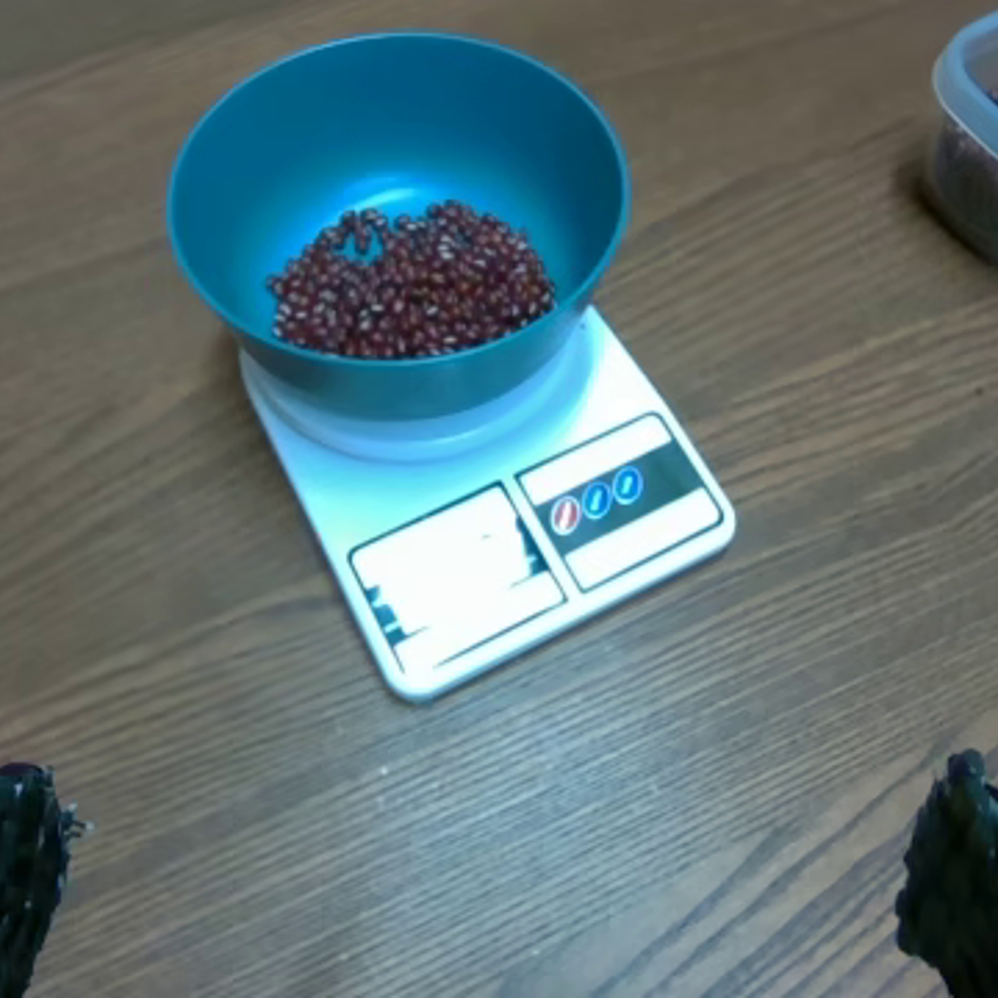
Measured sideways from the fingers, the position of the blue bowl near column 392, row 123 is 0.048 metres left.
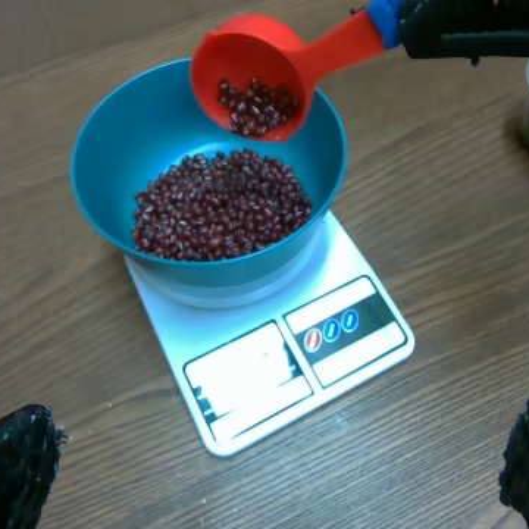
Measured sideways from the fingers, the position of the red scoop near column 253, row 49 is 0.017 metres left.
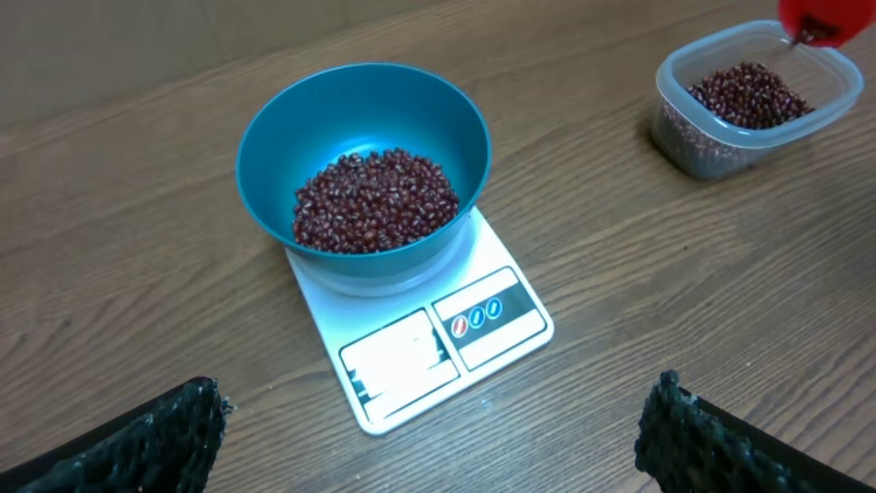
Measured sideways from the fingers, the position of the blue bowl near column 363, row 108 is 0.062 metres left.
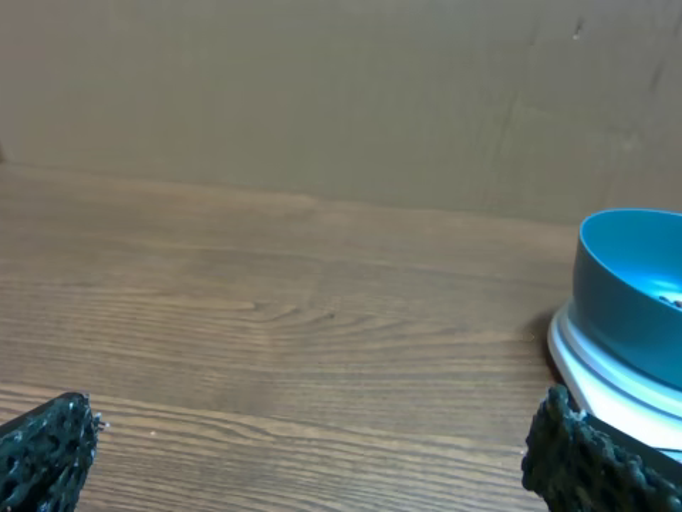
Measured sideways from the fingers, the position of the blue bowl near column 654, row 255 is 0.282 metres right.
